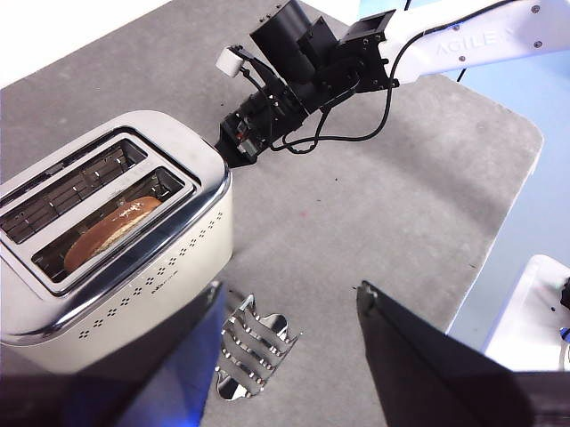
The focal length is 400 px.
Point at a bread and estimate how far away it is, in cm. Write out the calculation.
Position in the image: (121, 220)
Opposite edges: (63, 265), (151, 196)
Size in the image = √((151 - 63)² + (265 - 196)²) = 112 px
Actual size ≈ 9.9 cm
Depth = focal length × actual size / size in the image = 400 × 9.9 / 112 = 35.4 cm
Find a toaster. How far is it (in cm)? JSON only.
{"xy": [66, 319], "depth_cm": 32.0}
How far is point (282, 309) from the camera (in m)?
0.525
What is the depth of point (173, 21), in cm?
83.8
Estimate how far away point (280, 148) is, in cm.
63.8
